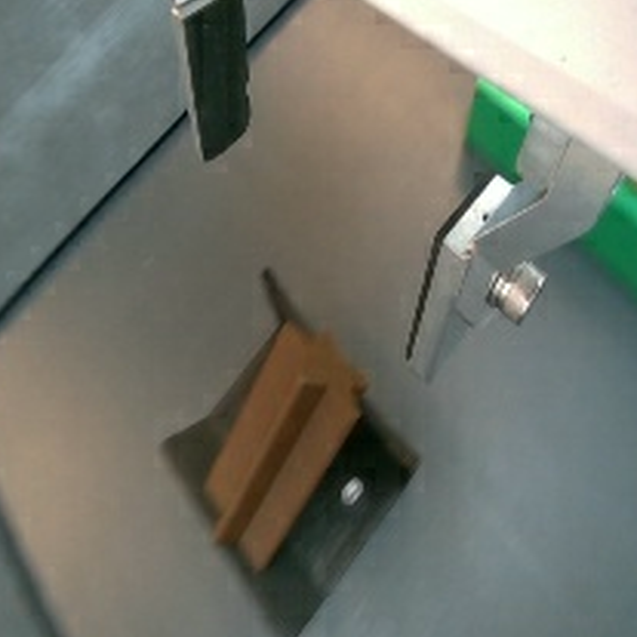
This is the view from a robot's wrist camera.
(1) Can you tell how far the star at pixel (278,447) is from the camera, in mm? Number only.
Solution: 248
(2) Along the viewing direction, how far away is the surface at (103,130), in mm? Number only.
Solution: 378
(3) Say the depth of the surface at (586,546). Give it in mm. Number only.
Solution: 299
